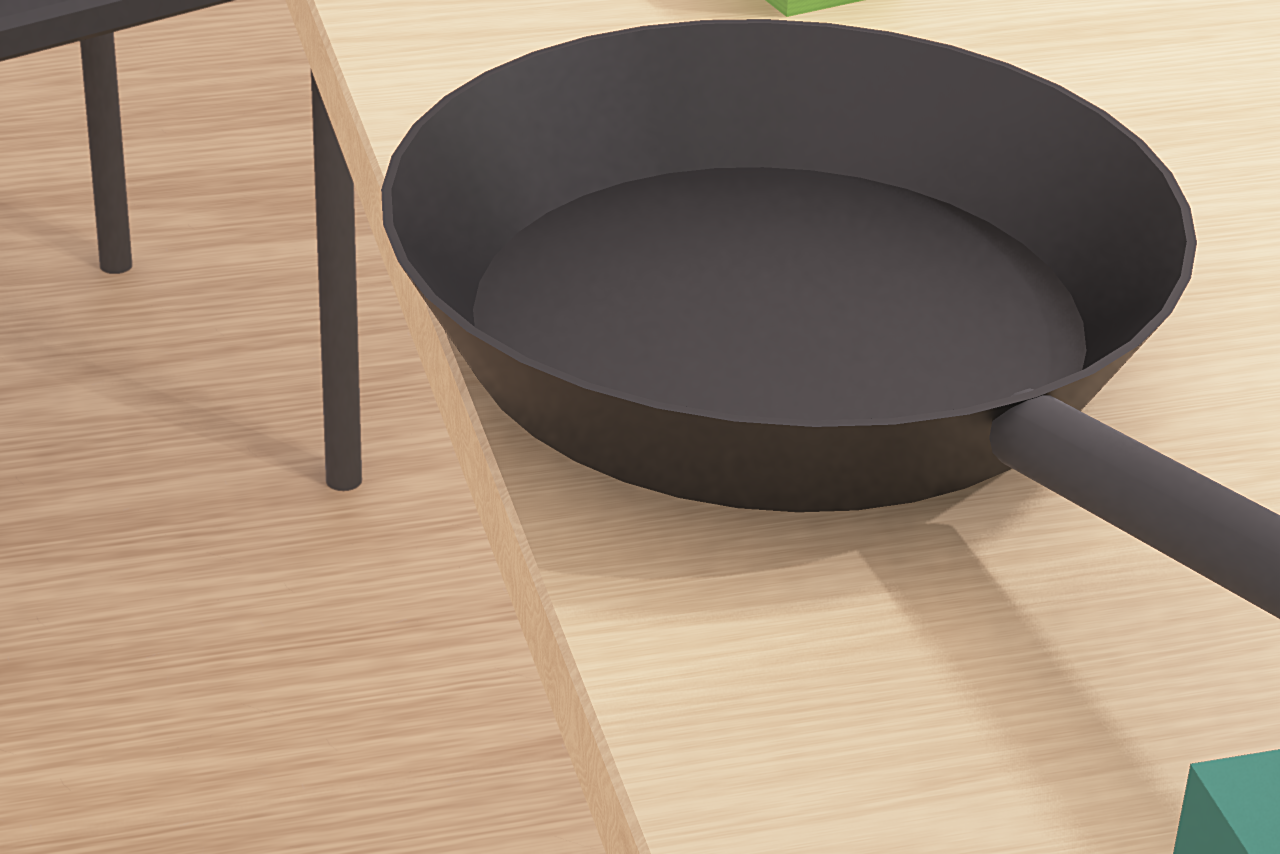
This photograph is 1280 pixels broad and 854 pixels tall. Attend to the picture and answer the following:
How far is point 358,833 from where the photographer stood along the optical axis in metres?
1.80

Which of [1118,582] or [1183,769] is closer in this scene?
[1183,769]

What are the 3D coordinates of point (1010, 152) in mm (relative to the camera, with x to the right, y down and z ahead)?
(119, -88, 892)

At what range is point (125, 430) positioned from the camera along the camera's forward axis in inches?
85.64

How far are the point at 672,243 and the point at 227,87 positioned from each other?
72.69 inches

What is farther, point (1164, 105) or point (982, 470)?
point (1164, 105)

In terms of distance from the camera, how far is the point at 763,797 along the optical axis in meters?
0.67

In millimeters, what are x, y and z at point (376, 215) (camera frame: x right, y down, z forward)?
(-88, -71, 926)

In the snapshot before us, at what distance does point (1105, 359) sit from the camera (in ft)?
2.47

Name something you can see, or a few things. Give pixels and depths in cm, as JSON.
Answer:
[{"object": "pan", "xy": [812, 274], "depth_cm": 86.3}]

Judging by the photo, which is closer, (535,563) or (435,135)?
(535,563)

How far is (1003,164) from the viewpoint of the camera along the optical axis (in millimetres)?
893

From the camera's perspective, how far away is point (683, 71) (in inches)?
35.95

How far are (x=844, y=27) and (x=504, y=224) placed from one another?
0.14 metres

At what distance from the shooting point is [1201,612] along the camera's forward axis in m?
0.73

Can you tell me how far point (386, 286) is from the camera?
2367mm

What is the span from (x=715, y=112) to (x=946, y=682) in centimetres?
27.5
